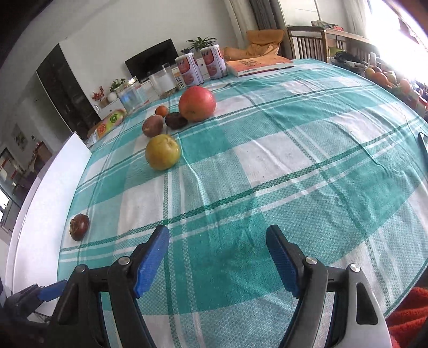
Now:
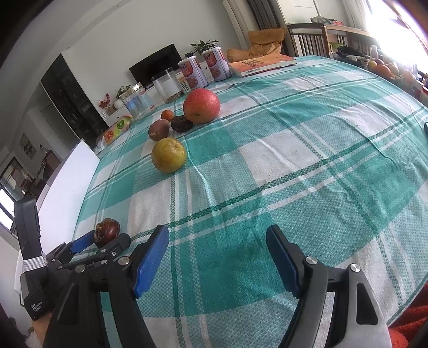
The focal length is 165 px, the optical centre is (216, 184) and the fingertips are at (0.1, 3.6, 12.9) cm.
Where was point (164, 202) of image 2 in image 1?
[157, 199]
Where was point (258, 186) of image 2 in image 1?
[251, 187]
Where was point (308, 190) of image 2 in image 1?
[300, 192]
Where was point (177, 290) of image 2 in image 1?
[170, 288]
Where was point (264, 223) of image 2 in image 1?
[257, 223]
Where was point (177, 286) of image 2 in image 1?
[170, 284]
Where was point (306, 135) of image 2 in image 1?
[301, 138]
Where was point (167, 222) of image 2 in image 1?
[159, 220]
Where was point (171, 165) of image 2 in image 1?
[164, 162]
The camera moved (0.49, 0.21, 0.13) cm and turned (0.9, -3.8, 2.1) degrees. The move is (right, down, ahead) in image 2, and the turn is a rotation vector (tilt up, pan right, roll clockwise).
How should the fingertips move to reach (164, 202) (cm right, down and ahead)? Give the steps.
Same point in image 1: (157, 199)
Lens distortion: small
With the camera's turn undone = (157, 199) rotated by (-0.9, 3.8, -2.1) degrees = (170, 203)
Shift in x = 170 − 164 = 6 px, too small to triangulate
Depth by eye ≈ 19.7 cm
Right of the camera ≈ -6.4 cm
Down from the camera ≈ 2.2 cm
Offset = (right, down, depth) − fingertips = (-6.4, 2.2, 19.7) − (0.1, 3.6, 12.9) = (-6.5, -1.4, 6.8) cm
Between the fingers? no
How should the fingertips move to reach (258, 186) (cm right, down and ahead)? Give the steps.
Same point in image 1: (251, 187)
Lens distortion: small
With the camera's turn undone = (251, 187) rotated by (-0.9, 3.8, -2.1) degrees = (263, 188)
Shift in x = 263 − 258 = 5 px, too small to triangulate
Depth by eye ≈ 16.1 cm
Right of the camera = (x − centre x) × depth / focal length = (258 − 216) × 16.1 / 165 = 4.1 cm
Down from the camera = (y − centre y) × depth / focal length = (186 − 184) × 16.1 / 165 = 0.2 cm
Offset = (right, down, depth) − fingertips = (4.1, 0.2, 16.1) − (0.1, 3.6, 12.9) = (4.0, -3.4, 3.2) cm
Between the fingers? no
